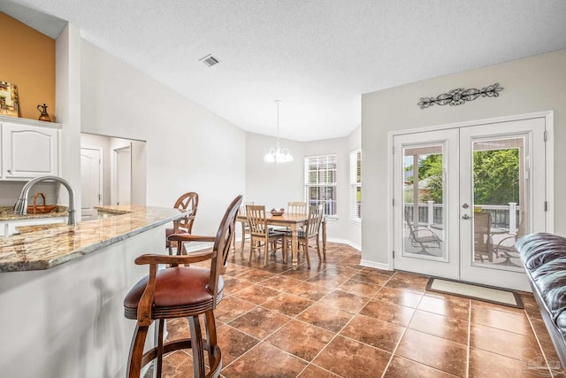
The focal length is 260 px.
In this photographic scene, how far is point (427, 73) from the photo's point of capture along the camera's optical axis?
11.1 ft

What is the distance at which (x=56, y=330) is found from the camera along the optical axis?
3.24 ft

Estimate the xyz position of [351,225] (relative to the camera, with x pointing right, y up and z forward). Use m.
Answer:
(1.52, -0.81, 5.81)

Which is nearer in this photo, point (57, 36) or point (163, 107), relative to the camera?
point (57, 36)

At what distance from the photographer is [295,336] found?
2160 mm

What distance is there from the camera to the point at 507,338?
6.94 ft

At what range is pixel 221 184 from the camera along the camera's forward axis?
5.60 m

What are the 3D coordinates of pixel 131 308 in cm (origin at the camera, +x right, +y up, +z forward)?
(-65, -51, 113)

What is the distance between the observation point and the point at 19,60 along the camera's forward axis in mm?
3004

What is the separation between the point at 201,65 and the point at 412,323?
392cm

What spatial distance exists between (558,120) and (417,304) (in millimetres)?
2491

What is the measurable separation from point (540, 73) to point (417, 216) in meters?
2.06

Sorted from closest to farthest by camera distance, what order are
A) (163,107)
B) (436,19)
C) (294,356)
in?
1. (294,356)
2. (436,19)
3. (163,107)

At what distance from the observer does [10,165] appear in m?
2.79

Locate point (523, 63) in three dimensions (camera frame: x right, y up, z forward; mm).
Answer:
(2731, 1423, 2965)

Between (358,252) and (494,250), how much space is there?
222 cm

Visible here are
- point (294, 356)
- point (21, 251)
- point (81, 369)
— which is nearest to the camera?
point (21, 251)

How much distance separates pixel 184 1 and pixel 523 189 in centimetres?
414

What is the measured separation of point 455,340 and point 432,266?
1.60 m

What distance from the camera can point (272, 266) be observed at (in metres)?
4.16

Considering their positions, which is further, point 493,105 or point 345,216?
point 345,216

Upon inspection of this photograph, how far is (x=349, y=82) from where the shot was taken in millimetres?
3660

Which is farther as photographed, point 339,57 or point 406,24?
point 339,57
